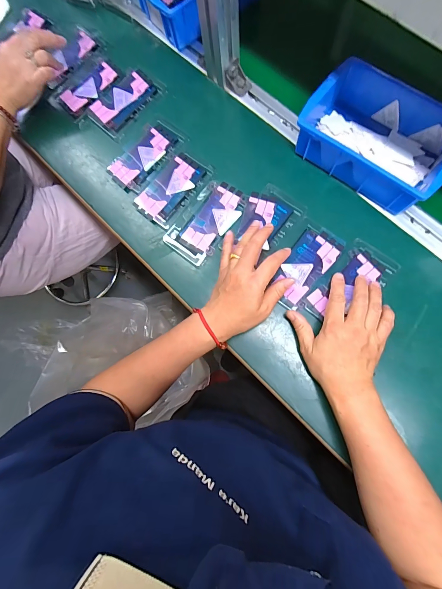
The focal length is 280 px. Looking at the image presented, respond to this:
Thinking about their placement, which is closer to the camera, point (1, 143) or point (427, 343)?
point (427, 343)

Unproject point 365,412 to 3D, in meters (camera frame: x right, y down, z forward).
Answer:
(0.167, 0.137, 0.328)

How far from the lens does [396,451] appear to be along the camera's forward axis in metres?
0.314

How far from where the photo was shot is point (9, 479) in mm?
157

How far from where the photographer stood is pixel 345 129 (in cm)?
43.0

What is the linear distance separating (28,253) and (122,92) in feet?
1.218

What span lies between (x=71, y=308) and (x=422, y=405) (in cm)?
111.8

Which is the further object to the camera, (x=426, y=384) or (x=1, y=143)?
(x=1, y=143)

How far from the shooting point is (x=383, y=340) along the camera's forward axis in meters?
0.352

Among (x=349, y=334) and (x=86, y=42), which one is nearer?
(x=349, y=334)

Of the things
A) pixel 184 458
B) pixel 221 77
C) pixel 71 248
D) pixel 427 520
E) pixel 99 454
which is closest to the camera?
pixel 99 454

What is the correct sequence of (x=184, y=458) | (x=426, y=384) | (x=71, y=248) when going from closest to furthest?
(x=184, y=458), (x=426, y=384), (x=71, y=248)

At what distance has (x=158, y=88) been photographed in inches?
18.92

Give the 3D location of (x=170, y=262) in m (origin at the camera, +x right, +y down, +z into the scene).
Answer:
(-0.076, -0.048, 0.429)

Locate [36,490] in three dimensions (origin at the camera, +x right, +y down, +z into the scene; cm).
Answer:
(-10.1, 10.7, 15.5)

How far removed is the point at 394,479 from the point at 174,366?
277 millimetres

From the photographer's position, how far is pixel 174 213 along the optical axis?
0.442 metres

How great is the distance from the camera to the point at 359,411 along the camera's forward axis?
33.0 centimetres

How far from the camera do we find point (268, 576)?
0.158 meters

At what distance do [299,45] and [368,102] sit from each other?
0.513 meters

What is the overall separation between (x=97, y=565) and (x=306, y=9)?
1.047 m

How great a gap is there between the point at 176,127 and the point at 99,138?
0.433 feet

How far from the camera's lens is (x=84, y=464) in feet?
0.610
